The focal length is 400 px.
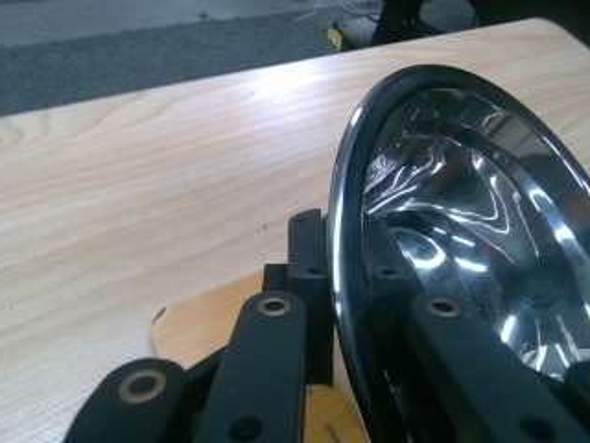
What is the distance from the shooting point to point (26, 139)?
0.223 metres

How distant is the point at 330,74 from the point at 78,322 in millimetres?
236

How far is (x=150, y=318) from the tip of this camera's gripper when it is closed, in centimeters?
10.9

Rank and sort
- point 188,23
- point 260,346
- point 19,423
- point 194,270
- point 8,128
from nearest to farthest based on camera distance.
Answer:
point 260,346
point 19,423
point 194,270
point 8,128
point 188,23

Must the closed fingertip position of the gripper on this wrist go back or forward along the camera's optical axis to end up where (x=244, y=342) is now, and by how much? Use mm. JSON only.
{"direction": "back", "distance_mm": 51}

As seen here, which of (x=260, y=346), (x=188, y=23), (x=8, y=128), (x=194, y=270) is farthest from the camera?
(x=188, y=23)

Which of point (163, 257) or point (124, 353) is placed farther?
point (163, 257)

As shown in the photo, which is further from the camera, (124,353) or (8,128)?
(8,128)

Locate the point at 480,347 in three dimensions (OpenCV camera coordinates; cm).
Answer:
(2.8, 1.9, 6.1)

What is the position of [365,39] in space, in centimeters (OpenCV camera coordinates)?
(24.0, -61.6, 135.2)

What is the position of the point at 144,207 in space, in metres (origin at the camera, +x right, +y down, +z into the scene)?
(-0.080, -0.007, 0.213)

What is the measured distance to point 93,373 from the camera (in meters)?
0.167

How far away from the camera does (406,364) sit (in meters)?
0.074

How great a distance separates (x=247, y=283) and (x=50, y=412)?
0.095 m

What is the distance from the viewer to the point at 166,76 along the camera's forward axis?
1.124m

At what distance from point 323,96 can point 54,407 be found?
239mm

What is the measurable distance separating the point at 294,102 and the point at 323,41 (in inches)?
47.15

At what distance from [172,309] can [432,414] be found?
0.143 metres

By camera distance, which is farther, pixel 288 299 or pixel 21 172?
pixel 21 172

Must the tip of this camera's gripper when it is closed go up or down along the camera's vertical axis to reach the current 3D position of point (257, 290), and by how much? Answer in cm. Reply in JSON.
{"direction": "down", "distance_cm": 2.6}

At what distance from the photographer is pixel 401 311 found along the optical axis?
0.078m

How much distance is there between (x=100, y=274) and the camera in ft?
0.623

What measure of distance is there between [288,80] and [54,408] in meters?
0.240

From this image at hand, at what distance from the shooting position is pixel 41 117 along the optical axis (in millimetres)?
233

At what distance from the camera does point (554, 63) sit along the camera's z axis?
37.3 cm

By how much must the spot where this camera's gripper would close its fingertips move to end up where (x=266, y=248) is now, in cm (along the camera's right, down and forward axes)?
(-2.4, 0.7, 10.0)

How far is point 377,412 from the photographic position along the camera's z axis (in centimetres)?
7.1
